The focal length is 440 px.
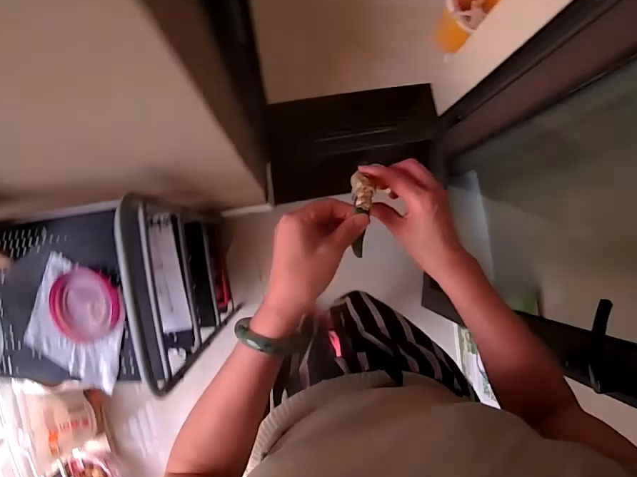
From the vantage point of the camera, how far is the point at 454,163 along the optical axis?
4.881ft

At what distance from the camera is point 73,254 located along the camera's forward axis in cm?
68.0

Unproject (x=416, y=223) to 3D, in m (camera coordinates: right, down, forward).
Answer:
(0.101, -0.015, 0.448)

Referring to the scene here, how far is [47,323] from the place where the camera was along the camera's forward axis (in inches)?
26.70

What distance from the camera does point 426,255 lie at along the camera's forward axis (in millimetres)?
449

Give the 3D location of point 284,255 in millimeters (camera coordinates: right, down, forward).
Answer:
(-30, 15, 395)

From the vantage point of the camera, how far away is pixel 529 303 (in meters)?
1.306

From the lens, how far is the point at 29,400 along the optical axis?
1.066 metres

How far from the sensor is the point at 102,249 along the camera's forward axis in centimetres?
67.6

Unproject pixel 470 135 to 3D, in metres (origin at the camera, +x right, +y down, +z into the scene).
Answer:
(0.438, -0.287, 1.186)

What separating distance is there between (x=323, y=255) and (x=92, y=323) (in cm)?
49.4

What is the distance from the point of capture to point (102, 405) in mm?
1405

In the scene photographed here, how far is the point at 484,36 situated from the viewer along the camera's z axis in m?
1.040
